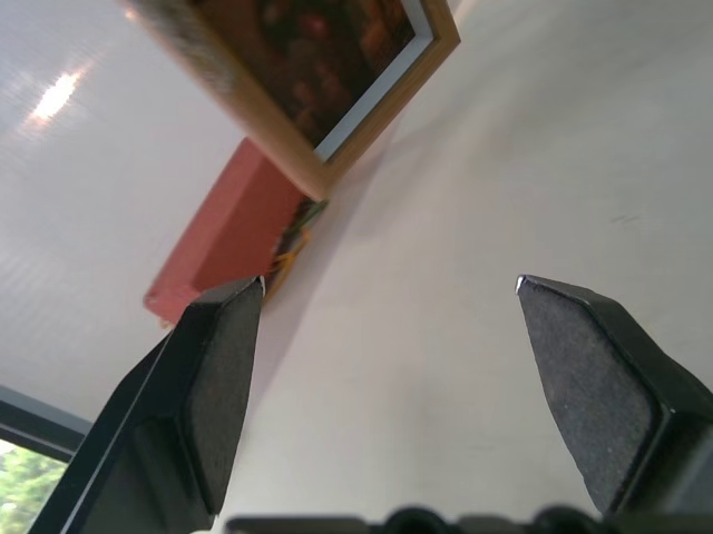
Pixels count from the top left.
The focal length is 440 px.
Distance of point 72,470 from the lens? Reply in plain English.
Answer: 5.7 centimetres from the camera.
If I'm looking through this camera, how far away is point 5,131? Reply in plain English.
Answer: About 52.9 centimetres.
How far from point 573,292 is point 5,131? Reply in plain English.
Answer: Somewhere around 66.9 centimetres.
Next, the distance between point 72,470 and point 133,131. Reply in plain English.
Answer: It's about 61.3 centimetres.
Point 573,292: less than 4.2 centimetres from camera?
Answer: No.
How far into the scene is point 248,369, counting from the camera? Reply in plain English.
Answer: 9.3 centimetres or so.
